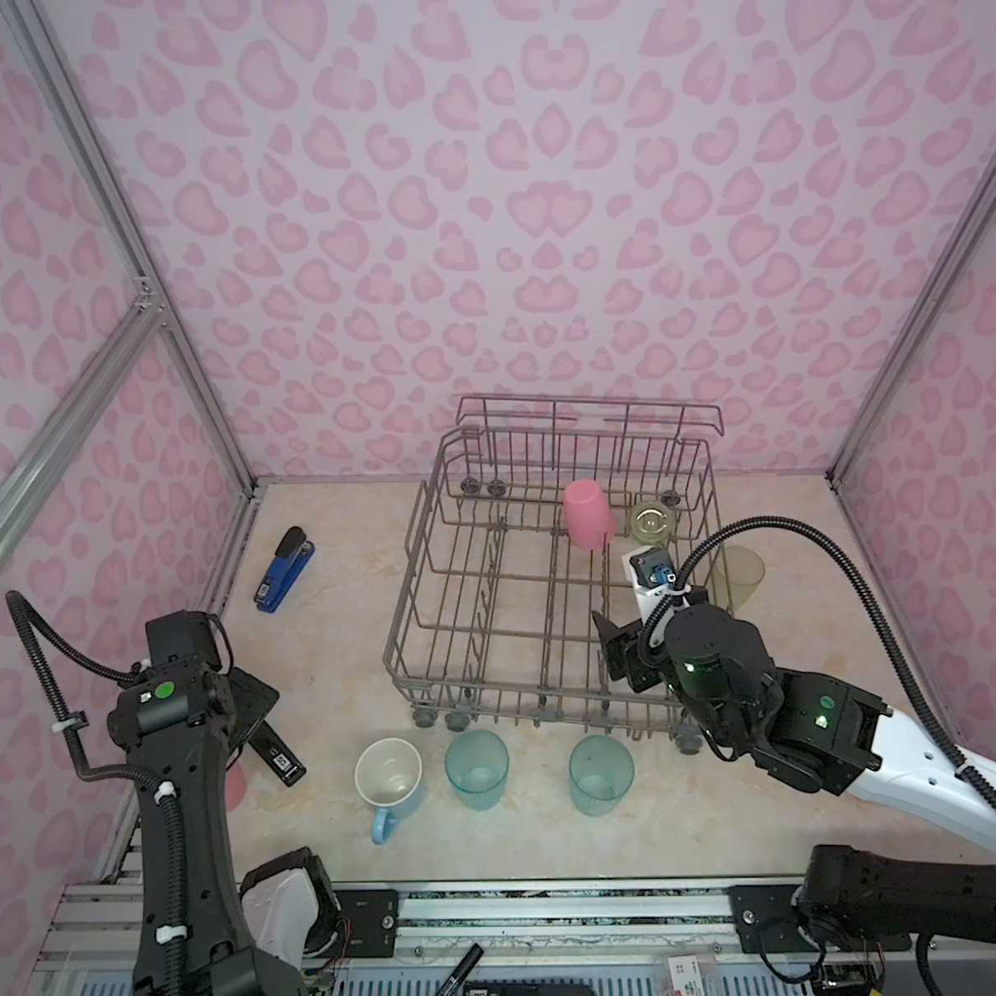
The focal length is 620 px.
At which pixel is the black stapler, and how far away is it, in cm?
(282, 761), 84.3 cm
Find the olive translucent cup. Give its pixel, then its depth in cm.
(744, 565), 98.4 cm
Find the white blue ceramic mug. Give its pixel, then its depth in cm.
(388, 774), 85.0 cm
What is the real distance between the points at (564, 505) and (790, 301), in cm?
48.3
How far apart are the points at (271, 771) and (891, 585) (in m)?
1.075
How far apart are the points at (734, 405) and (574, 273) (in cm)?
39.9
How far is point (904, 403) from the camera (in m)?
1.064
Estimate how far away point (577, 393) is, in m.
1.115
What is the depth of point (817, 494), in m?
1.218
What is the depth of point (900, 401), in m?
1.065
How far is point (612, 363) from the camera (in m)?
1.076
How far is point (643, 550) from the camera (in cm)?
59.1
